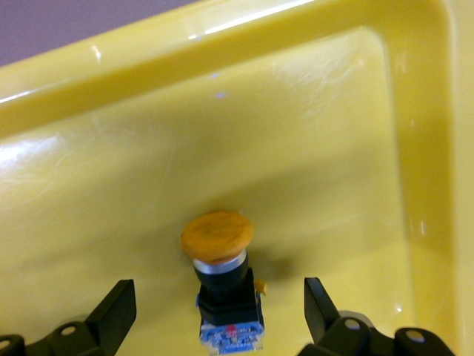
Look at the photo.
**Question:** How far is the yellow tray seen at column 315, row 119 laterally from where the fingertips are (inches)? Digits only. Positive means right.
**Answer:** 2.0

**Question:** Checking: how far is the yellow tray from my camera right now (inches)? Digits only.
**Answer:** 5.8

**Question:** What vertical jog, in the gripper frame, puts the fingertips in line with the yellow tray (inches)? Digits only. Use signs: + is down.
**Answer:** -3.6

